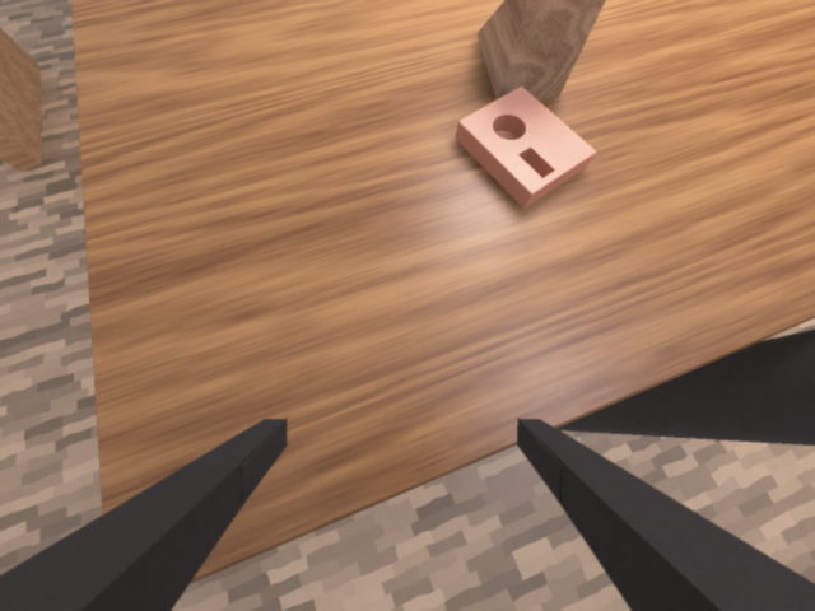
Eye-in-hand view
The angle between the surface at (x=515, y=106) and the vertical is 90°.
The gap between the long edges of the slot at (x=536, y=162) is 0.014 metres.
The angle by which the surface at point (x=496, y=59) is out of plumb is 0°.
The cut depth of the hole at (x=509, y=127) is 0.016 metres.
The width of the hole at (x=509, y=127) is 0.027 metres.
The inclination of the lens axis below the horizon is 71°.
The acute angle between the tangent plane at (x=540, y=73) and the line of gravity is 0°.
